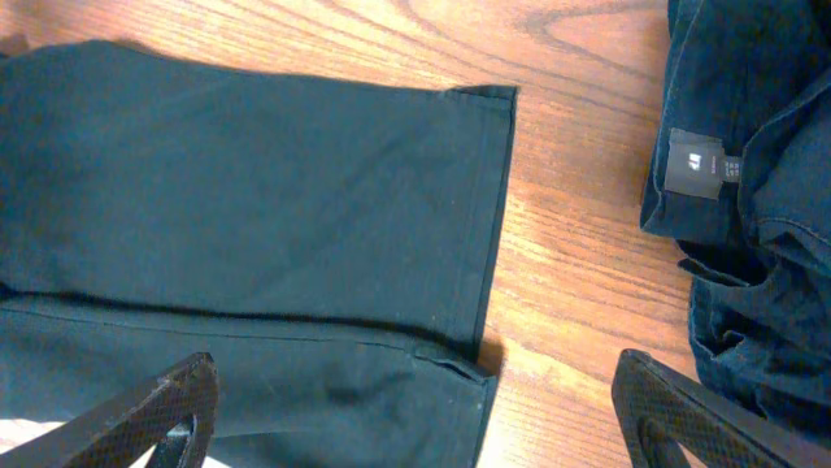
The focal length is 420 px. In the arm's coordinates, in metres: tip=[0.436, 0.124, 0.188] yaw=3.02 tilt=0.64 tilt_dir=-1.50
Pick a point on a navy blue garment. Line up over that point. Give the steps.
Navy blue garment: at (748, 63)
Going straight down, the gripper lands at: (455, 341)
Error right in the picture ~ 0.177 m
Error up in the picture ~ 0.163 m
Picture right, in the arm's axes = (cos(yaw), sin(yaw)) = (cos(3.02), sin(3.02)) = (-0.993, 0.121)
Picture up, in the arm's axes = (-sin(yaw), cos(yaw)) = (-0.121, -0.993)
Move = error right * picture right + error up * picture up = 0.177 * (-0.993, 0.121) + 0.163 * (-0.121, -0.993) = (-0.195, -0.140) m
New position = tip + move = (0.436, 0.124) + (-0.195, -0.140) = (0.241, -0.016) m
Length of the move = sqrt((-0.195)**2 + (-0.140)**2) = 0.240 m
Already lined up (within 0.02 m)? 0.240 >= 0.02, so no
